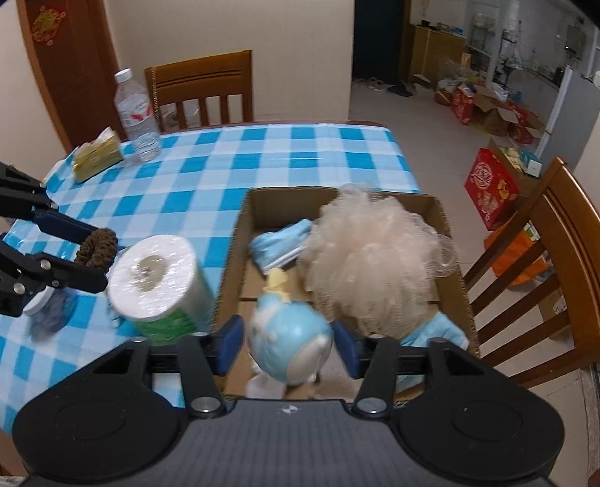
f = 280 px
> Can you measure the big peach bath pouf at <375, 259> to the cardboard box at <440, 214>?
A. 79 centimeters B. 27 centimeters C. 46 centimeters D. 16 centimeters
D
> Would the cardboard box at <440, 214> be more than 60 centimeters from the camera in this shot?
A. Yes B. No
B
> Along the viewing direction, how far away is the surface at <203, 382>?
A. 3 centimeters B. 2 centimeters C. 6 centimeters D. 12 centimeters
C
> Not the pixel distance, the real one: how far is the surface at <458, 362> from the surface at <418, 89>?
A. 608 centimeters B. 378 centimeters
B
> Guess how far the big peach bath pouf at <375, 259> is from the lens.
A. 24 centimeters B. 14 centimeters
A
